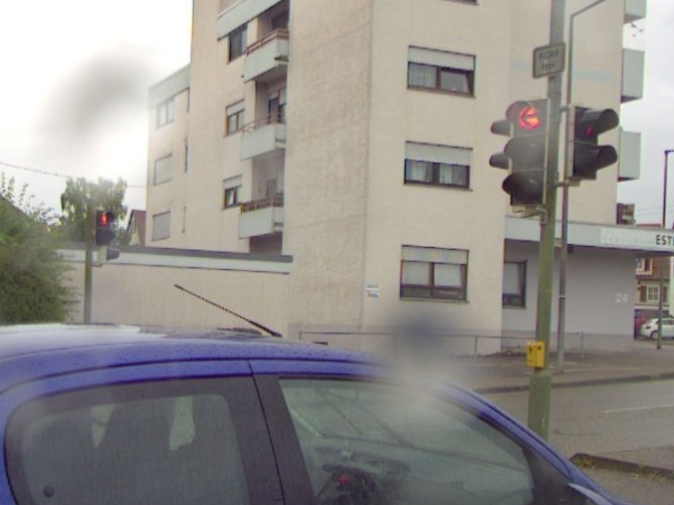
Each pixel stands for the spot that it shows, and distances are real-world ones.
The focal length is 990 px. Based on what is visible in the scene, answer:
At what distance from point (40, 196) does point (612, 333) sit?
2475 cm

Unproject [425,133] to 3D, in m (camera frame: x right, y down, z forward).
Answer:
(2.49, -3.45, 31.55)

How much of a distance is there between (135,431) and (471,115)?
30216 mm

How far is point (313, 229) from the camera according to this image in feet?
107

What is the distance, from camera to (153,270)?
19.7 meters

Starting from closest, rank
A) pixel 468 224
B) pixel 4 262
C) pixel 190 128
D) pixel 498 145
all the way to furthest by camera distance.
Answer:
pixel 498 145 < pixel 4 262 < pixel 468 224 < pixel 190 128

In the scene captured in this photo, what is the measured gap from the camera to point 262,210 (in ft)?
113

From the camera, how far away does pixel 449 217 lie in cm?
3192

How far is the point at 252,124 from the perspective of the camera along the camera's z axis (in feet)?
116

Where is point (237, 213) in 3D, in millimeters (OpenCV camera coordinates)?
(-3645, -1396, 36102)

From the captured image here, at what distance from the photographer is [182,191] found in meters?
41.8

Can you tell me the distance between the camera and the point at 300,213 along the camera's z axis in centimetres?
3318

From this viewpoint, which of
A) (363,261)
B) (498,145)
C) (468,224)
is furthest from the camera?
(468,224)

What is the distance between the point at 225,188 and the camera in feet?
128

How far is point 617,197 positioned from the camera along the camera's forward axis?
38.2m

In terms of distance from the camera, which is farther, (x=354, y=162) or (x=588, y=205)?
(x=588, y=205)

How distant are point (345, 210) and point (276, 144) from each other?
18.6 ft

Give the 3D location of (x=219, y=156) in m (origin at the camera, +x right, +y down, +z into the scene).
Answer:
(-4.62, -3.62, 38.84)

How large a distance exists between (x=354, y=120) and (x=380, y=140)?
960 mm

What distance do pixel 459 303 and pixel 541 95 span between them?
77.6 feet

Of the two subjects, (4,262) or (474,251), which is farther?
(474,251)

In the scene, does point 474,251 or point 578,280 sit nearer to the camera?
point 474,251

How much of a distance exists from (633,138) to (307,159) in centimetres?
1237
